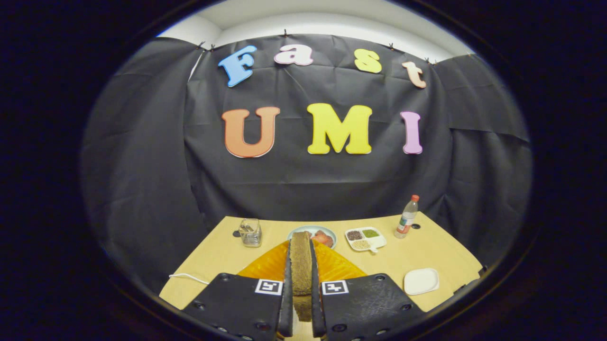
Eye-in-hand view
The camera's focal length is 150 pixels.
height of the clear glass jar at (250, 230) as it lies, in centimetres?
about 10.9 centimetres
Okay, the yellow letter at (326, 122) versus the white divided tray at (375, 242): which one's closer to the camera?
the white divided tray
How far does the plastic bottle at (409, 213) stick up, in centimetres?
about 20.4 centimetres
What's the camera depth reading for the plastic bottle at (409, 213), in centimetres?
about 51.0 centimetres
